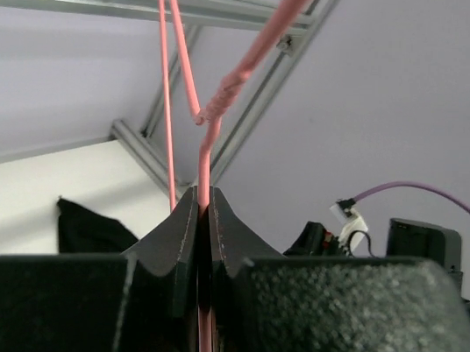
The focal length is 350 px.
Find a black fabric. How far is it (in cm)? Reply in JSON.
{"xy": [86, 232], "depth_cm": 64.8}
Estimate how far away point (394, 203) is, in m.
0.624
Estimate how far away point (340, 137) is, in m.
0.658
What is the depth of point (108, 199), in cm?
75.6
